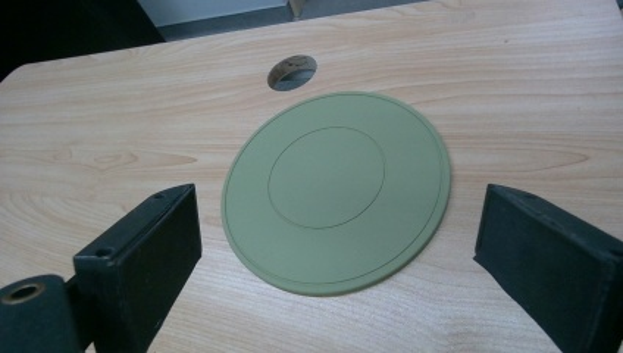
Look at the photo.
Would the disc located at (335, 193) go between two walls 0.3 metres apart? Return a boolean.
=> true
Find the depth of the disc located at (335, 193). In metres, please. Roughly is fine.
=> 0.21
